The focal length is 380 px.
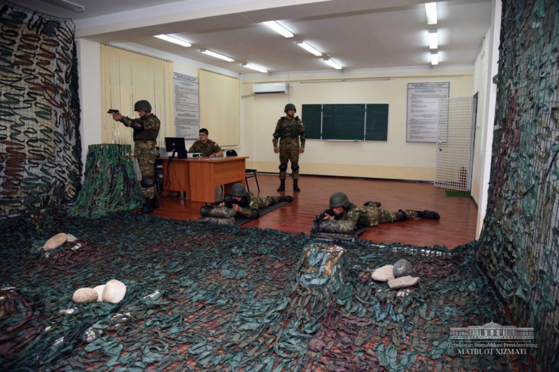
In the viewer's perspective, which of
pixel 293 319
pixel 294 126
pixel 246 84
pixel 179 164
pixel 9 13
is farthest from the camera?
pixel 246 84

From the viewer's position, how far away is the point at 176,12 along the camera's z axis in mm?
5137

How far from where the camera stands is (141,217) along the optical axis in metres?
5.14

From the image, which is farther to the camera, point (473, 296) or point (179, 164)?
point (179, 164)

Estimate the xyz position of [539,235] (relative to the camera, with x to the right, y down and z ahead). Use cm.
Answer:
(140, 26, 204)

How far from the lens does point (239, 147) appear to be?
11.4 metres

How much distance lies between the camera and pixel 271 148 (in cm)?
1134

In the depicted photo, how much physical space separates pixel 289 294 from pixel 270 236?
5.47ft

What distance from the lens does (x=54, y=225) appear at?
4562 millimetres

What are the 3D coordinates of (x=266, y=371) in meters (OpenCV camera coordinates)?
(-0.07, 0.93, 1.91)

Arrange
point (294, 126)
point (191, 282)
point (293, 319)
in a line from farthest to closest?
point (294, 126)
point (191, 282)
point (293, 319)

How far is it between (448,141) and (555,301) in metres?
7.58

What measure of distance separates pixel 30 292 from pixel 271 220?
3.06 meters

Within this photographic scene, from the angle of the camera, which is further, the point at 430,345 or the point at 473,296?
the point at 473,296

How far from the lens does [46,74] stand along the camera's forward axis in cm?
541

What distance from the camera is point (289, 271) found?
325cm

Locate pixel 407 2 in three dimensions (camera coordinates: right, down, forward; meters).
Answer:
(1.44, -2.06, 4.26)

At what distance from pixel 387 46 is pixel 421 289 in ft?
20.1

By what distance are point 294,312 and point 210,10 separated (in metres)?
4.06

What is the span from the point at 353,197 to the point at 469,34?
349cm

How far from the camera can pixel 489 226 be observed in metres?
3.16

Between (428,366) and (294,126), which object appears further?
(294,126)

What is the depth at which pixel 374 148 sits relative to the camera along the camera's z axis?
10.3m
